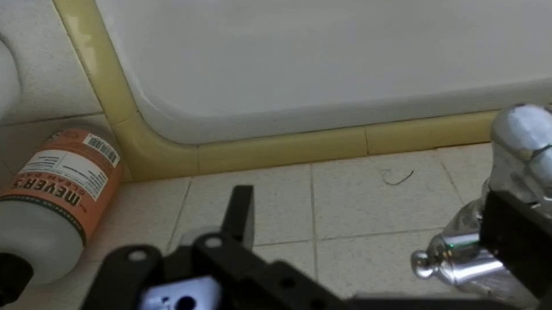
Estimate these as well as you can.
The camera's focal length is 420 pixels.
Query: Find the depth of the soap bottle at (x=49, y=194).
A) 16 cm
B) 28 cm
Result: B
Query: Would you say point (x=271, y=302) sits under 14 cm away from the camera?
A) No
B) Yes
Result: B
Query: What's the camera's distance to the handle at (x=470, y=263)?
A) 24 cm
B) 10 cm
C) 16 cm
D) 39 cm
Result: C
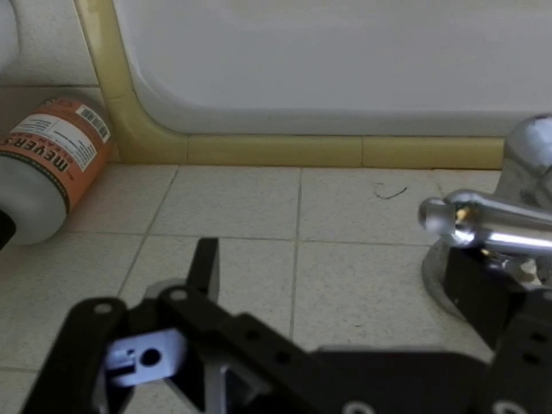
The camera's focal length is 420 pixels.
Query: Find the depth of the orange label at (x=51, y=144).
A) 54 cm
B) 28 cm
Result: B
Query: Would you say point (x=3, y=188) sits under 10 cm away from the camera?
A) No
B) Yes
Result: A
Query: What's the camera's distance to point (x=393, y=64)?
A) 51 cm
B) 34 cm
C) 78 cm
D) 22 cm
Result: B
